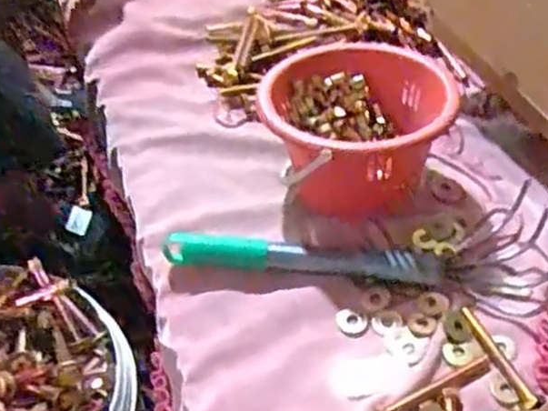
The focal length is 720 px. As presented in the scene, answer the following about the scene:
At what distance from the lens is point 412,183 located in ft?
2.231

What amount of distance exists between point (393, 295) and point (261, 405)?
0.150 metres

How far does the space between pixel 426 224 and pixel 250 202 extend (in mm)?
167

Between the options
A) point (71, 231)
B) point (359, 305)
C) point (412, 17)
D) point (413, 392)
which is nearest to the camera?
point (413, 392)

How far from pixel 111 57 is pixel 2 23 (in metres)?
0.123

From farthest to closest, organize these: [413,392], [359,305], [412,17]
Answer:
[412,17], [359,305], [413,392]

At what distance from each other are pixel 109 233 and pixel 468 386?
652mm

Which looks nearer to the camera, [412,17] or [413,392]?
[413,392]

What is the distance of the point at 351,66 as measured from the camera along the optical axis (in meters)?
0.691

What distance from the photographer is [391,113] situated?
70.8 cm

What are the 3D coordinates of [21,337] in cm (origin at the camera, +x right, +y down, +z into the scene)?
(-22.1, 11.9, 68.7)

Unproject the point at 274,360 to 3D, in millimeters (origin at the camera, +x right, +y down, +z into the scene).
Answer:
(3, 120, 563)

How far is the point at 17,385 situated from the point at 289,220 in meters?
0.265

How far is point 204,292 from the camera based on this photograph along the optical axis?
0.621 metres

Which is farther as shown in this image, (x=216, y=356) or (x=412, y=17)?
(x=412, y=17)

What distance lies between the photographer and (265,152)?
739mm

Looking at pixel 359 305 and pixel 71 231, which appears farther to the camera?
pixel 71 231

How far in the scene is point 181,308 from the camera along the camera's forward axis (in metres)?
0.616

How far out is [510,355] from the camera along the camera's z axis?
0.570 m

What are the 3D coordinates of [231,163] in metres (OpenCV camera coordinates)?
(-0.038, -0.042, 0.724)

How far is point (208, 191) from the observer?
68.4cm

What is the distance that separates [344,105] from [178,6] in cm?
31.9

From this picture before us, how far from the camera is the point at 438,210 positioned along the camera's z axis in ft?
2.194
